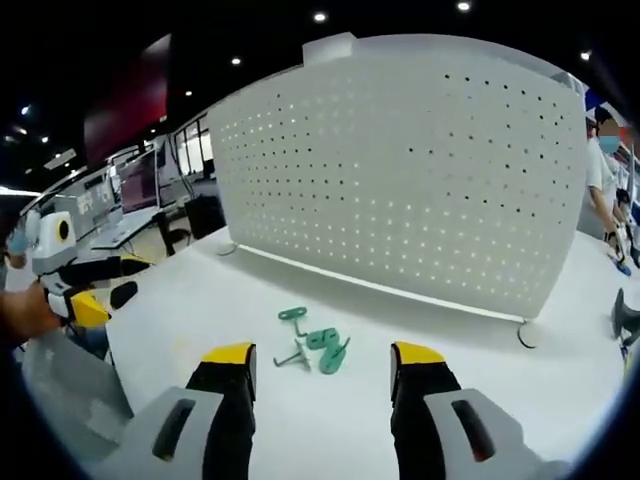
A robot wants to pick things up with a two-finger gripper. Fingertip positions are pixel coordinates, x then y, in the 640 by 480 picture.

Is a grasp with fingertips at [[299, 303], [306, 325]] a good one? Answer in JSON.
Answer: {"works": true}

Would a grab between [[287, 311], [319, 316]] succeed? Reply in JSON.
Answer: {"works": false, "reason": "slips"}

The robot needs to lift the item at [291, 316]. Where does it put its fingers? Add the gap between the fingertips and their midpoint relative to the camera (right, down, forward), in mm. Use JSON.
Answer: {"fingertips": [[293, 305], [300, 326]], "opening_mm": 49, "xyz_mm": [-40, 104, 310]}

